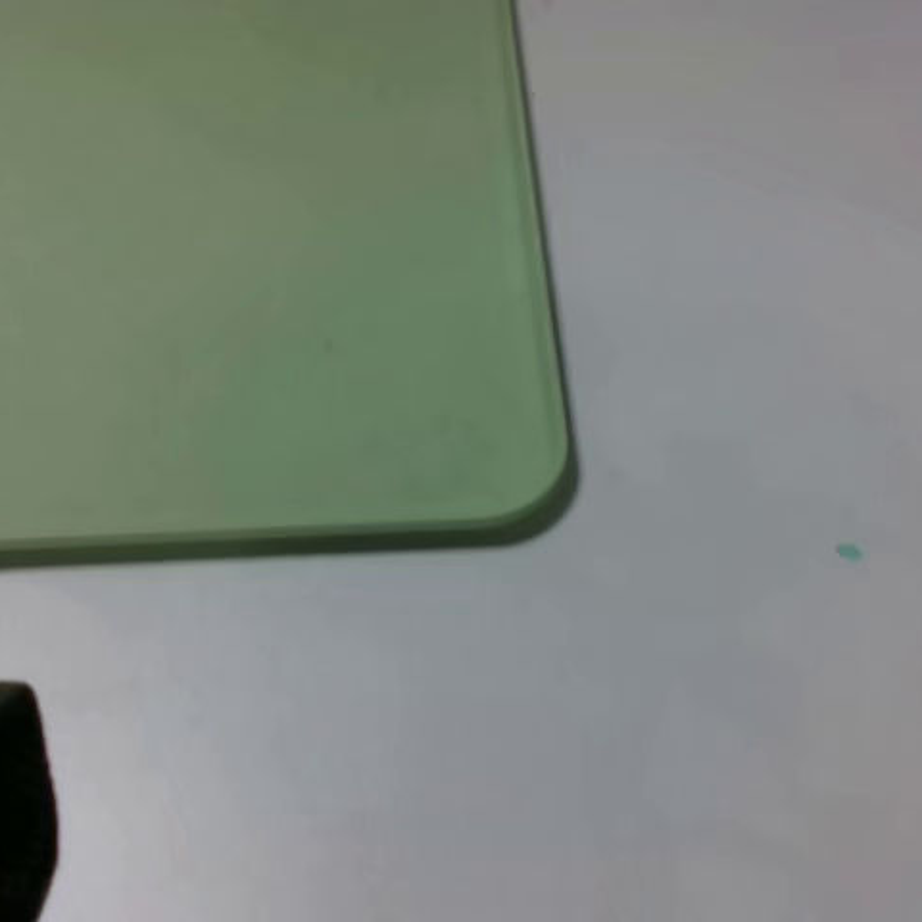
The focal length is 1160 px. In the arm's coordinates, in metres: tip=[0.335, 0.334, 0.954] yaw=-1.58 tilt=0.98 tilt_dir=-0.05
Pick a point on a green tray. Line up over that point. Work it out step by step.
Green tray: at (204, 273)
Going straight down, the gripper lands: below the picture
Gap right in the picture ≈ -0.093 m
Gap up in the picture ≈ 0.269 m
Picture right, in the arm's axes = (cos(yaw), sin(yaw)) = (cos(-1.58), sin(-1.58)) = (-0.009, -1.000)
Picture up, in the arm's axes = (-sin(yaw), cos(yaw)) = (1.000, -0.009)
Move = gap right × picture right + gap up × picture up = -0.093 × (-0.009, -1.000) + 0.269 × (1.000, -0.009) = (0.270, 0.091) m
Goal = tip + move = (0.335, 0.334) + (0.270, 0.091) = (0.605, 0.425) m
Distance to move = √(0.270² + 0.091²) = 0.285 m
Lined up already (within 0.02 m)? 0.285 ≥ 0.02, so no
